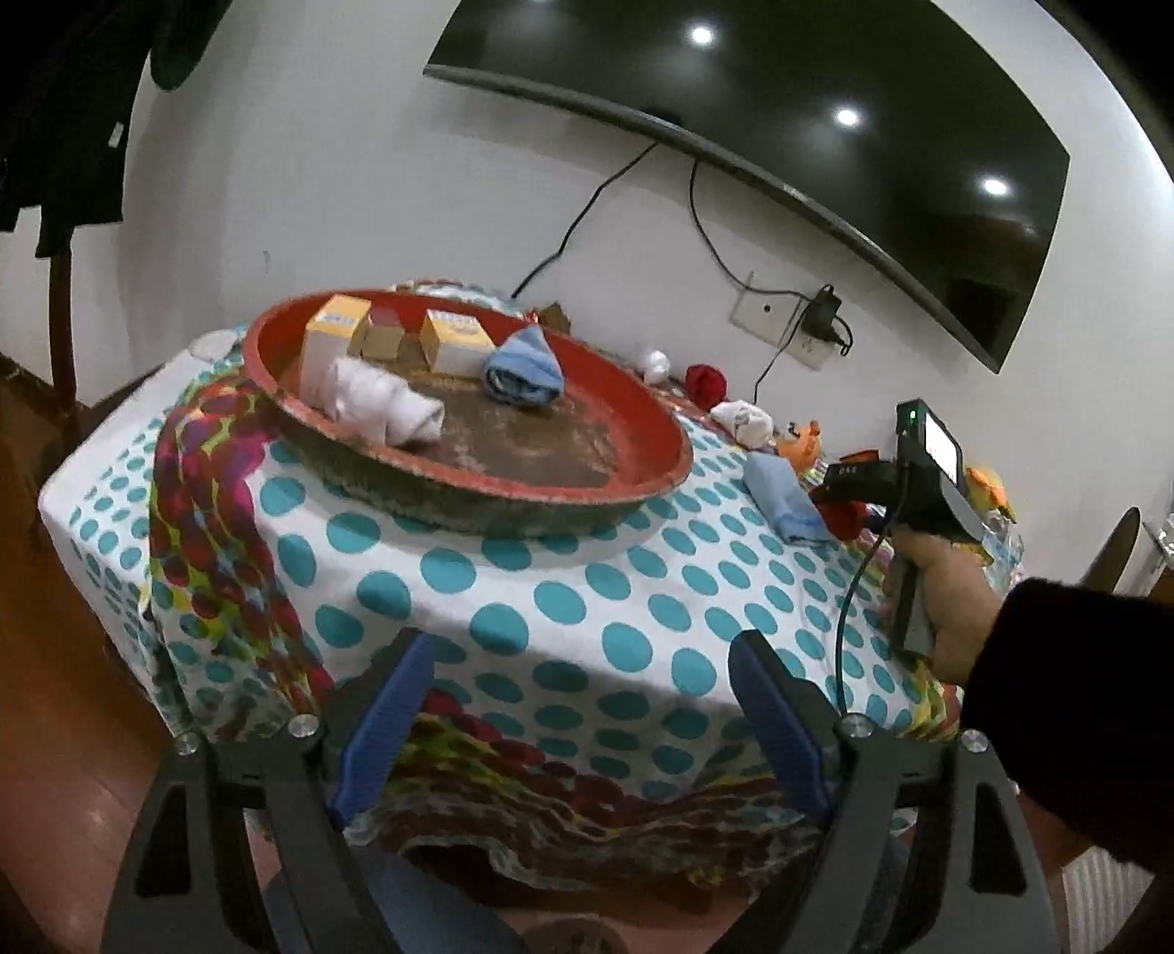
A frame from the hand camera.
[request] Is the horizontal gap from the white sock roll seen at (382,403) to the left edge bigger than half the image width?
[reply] no
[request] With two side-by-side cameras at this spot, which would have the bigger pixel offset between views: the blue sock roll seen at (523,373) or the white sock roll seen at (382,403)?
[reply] the white sock roll
